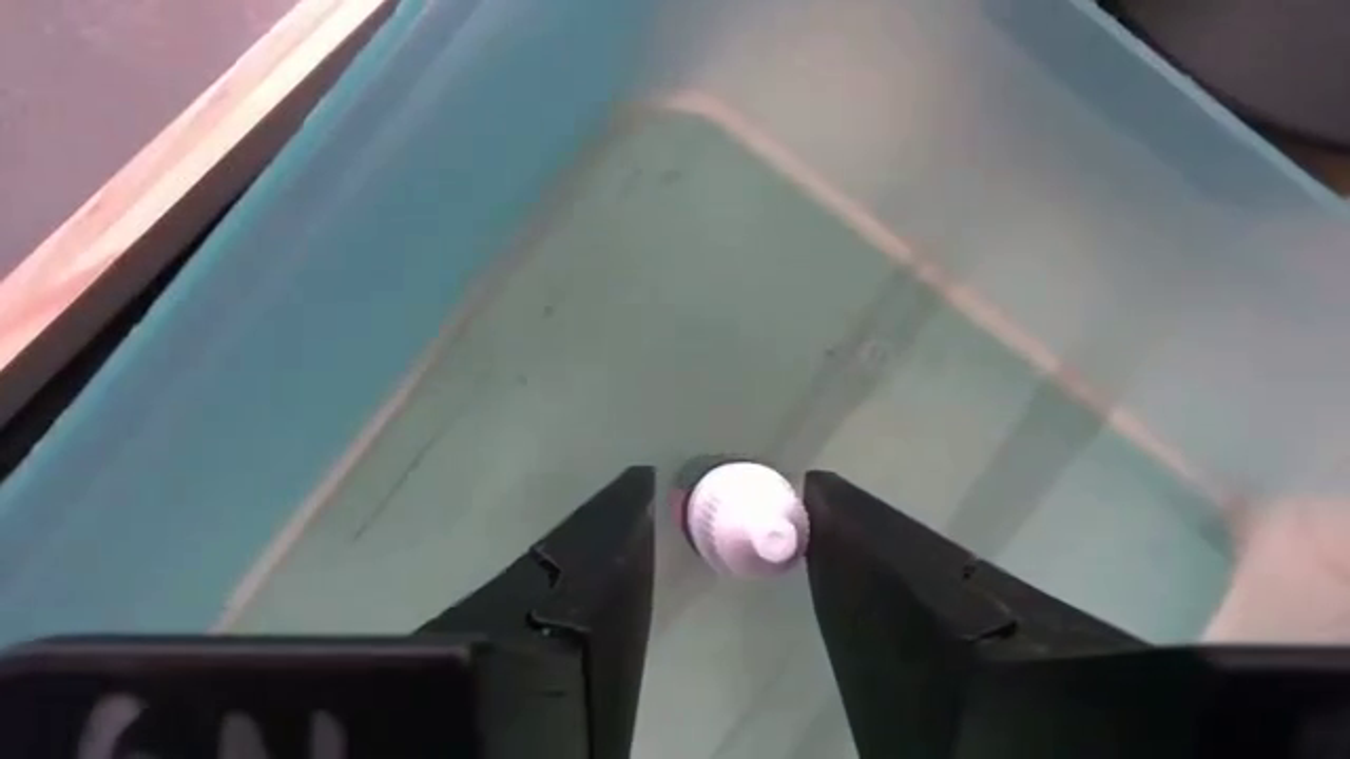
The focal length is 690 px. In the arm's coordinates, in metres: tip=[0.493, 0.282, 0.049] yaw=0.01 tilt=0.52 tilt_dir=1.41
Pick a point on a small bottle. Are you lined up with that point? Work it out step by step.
Small bottle: pixel (743, 517)
Where the gripper would land: (743, 504)
Gap right in the image ≈ -0.001 m
Gap up in the image ≈ -0.002 m
Image right, in the arm's axes = (cos(yaw), sin(yaw)) = (cos(0.01), sin(0.01)) = (1.000, 0.010)
Image up, in the arm's axes = (-sin(yaw), cos(yaw)) = (-0.010, 1.000)
Move = gap right × image right + gap up × image up = -0.001 × (1.000, 0.010) + (-0.002) × (-0.010, 1.000) = (-0.001, -0.002) m
Target = tip + move = (0.493, 0.282) + (-0.001, -0.002) = (0.492, 0.280) m
Length of the move = √((-0.001)² + (-0.002)²) = 0.002 m
Lined up (within 0.02 m)? 0.002 < 0.02, so yes
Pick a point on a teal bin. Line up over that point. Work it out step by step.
Teal bin: pixel (425, 340)
Where the gripper would land: (743, 504)
Gap right in the image ≈ -0.058 m
Gap up in the image ≈ 0.032 m
Image right, in the arm's axes = (cos(yaw), sin(yaw)) = (cos(0.01), sin(0.01)) = (1.000, 0.010)
Image up, in the arm's axes = (-sin(yaw), cos(yaw)) = (-0.010, 1.000)
Move = gap right × image right + gap up × image up = -0.058 × (1.000, 0.010) + 0.032 × (-0.010, 1.000) = (-0.058, 0.031) m
Target = tip + move = (0.493, 0.282) + (-0.058, 0.031) = (0.435, 0.313) m
Length of the move = √((-0.058)² + 0.031²) = 0.066 m
Already lined up (within 0.02 m)? 0.066 ≥ 0.02, so no
